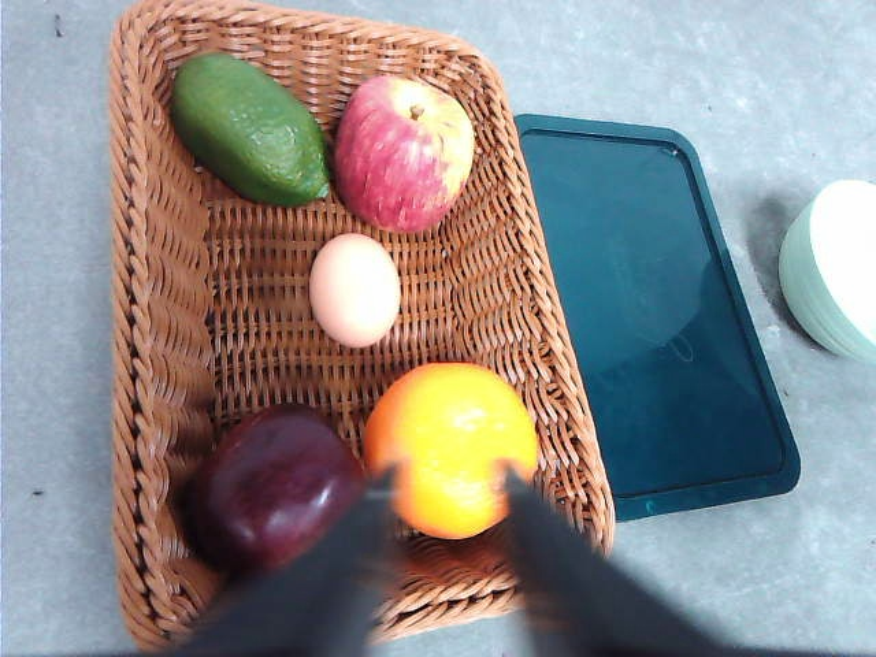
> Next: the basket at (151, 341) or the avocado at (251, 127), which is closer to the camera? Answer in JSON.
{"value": "basket"}
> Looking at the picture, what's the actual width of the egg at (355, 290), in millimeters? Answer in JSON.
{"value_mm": 43}
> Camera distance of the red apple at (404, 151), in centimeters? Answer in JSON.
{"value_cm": 29.4}
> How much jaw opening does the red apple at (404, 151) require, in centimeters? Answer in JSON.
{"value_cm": 6.8}
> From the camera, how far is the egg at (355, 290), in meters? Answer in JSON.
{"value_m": 0.291}
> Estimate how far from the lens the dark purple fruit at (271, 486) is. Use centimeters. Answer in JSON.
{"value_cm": 22.7}
